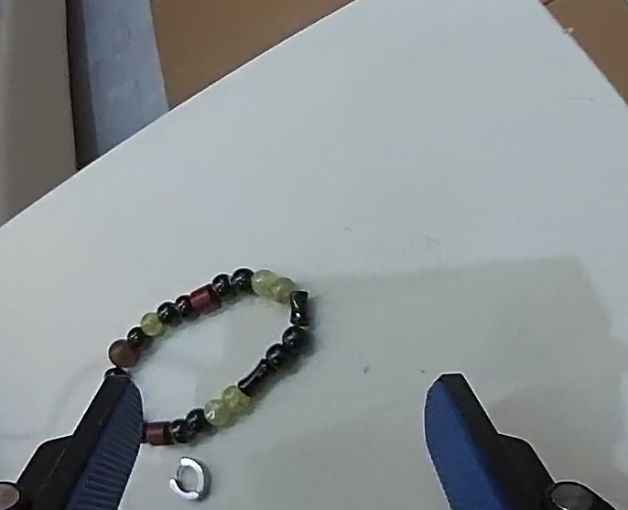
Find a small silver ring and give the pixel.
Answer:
(192,480)

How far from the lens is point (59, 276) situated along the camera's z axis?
210 mm

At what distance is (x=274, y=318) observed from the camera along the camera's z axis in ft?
0.556

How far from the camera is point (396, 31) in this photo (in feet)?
0.604

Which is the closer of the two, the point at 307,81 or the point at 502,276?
the point at 502,276

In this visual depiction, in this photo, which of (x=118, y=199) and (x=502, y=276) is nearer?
(x=502, y=276)

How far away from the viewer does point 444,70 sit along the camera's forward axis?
172mm

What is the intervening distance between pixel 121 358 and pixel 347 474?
8.6 cm

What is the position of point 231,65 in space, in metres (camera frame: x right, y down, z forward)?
(-0.125, -0.291, 0.829)

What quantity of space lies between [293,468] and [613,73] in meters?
0.648

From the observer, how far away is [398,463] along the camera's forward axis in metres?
0.142

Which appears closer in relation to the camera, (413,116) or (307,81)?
(413,116)

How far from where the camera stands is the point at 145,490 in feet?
0.545

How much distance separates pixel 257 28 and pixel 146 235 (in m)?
0.727

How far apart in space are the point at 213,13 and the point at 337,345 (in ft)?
2.839

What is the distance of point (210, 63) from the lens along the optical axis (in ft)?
2.780

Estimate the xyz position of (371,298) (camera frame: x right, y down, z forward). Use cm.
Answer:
(1.6, 1.2, 16.0)

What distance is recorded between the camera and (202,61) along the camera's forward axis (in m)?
0.857
